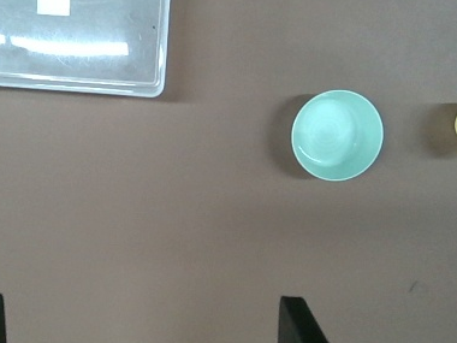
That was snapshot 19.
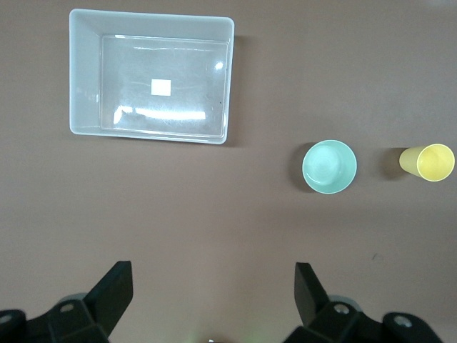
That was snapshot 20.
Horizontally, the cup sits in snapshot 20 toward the right.
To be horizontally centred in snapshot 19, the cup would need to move left.
